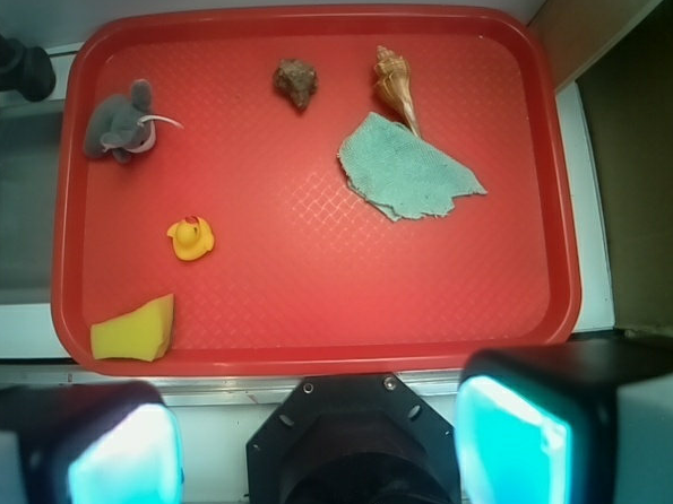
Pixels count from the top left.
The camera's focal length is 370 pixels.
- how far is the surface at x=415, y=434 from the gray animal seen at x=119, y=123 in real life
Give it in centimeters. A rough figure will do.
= 31
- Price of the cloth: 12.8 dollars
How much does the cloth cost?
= The cloth costs 12.8 dollars.
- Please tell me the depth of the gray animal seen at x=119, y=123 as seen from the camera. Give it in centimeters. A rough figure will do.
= 26
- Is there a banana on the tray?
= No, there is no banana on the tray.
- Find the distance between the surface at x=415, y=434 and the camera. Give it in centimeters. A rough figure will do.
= 26
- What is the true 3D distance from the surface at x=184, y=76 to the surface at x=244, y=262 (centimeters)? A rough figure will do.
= 17
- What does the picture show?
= A red tray holds several small items, including a toy mouse, a rubber duck, a yellow sponge-like piece, a teal cloth and two shell-like objects.
